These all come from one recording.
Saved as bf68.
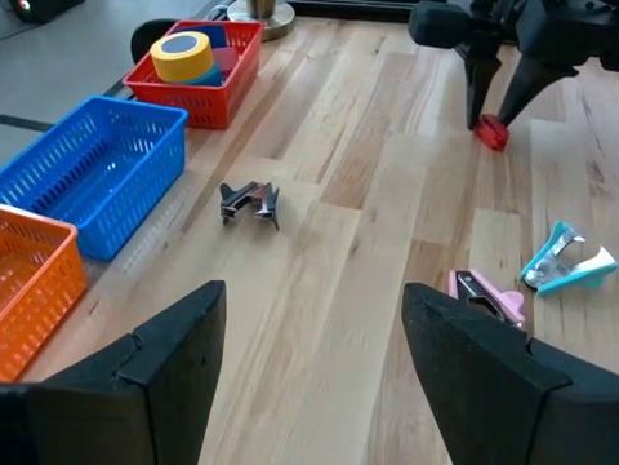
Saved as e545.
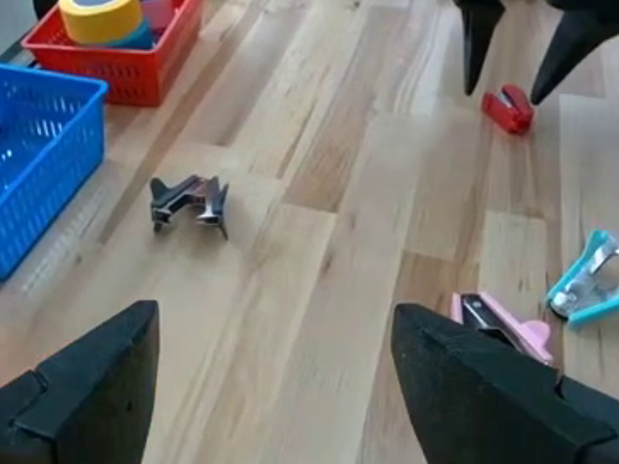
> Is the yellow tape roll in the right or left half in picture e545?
Left.
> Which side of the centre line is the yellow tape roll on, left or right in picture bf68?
Left.
